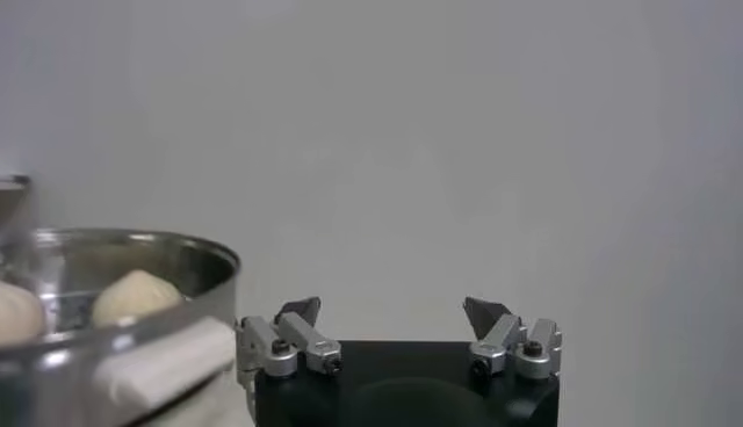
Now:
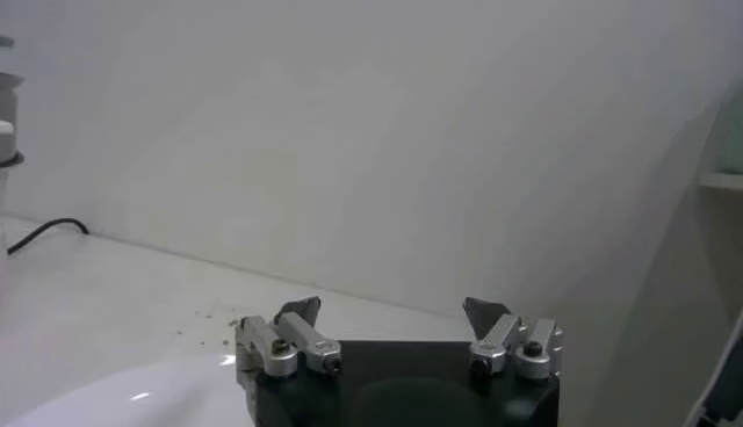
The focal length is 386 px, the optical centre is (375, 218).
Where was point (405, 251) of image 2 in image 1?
[626, 398]
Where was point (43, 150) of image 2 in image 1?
[242, 280]
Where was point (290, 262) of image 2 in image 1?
hidden
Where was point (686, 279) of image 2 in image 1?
out of view
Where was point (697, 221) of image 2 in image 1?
out of view
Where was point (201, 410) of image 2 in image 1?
out of view
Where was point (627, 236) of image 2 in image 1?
out of view
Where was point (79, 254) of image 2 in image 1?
hidden
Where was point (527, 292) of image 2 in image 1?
out of view
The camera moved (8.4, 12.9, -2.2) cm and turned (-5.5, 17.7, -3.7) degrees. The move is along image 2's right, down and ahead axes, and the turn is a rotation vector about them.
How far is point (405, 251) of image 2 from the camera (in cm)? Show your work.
In image 1: (626, 398)
Lens distortion: small
Without the rotation = (626, 398) rotated by (5.5, -17.7, 3.7) degrees = (467, 345)
Shift in y = 345 - 251 = 94 px
Pixels from centre = 345 - 218 = 127 px
Depth = (focal length * move down - pixels from centre * move ahead) / shift = (386 * 12.9 - 127 * (-2.2)) / 94 = (4979.4 - (-279.4)) / 94 = 5258.8 / 94 = 55.9 cm
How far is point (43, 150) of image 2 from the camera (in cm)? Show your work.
In image 1: (242, 280)
Lens distortion: small
Without the rotation = (242, 280) rotated by (5.5, -17.7, 3.7) degrees = (86, 235)
Shift in y = 235 - 150 = 85 px
Pixels from centre = 235 - 218 = 17 px
Depth = (focal length * move down - pixels from centre * move ahead) / shift = (386 * 12.9 - 17 * (-2.2)) / 85 = (4979.4 - (-37.4)) / 85 = 5016.8 / 85 = 59.0 cm
